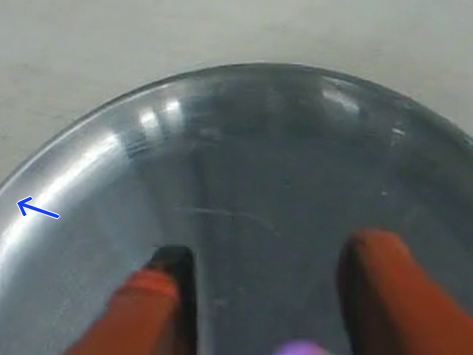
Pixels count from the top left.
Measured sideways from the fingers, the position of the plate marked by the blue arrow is 10.2 cm left.
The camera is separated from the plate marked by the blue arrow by 29.8 cm.
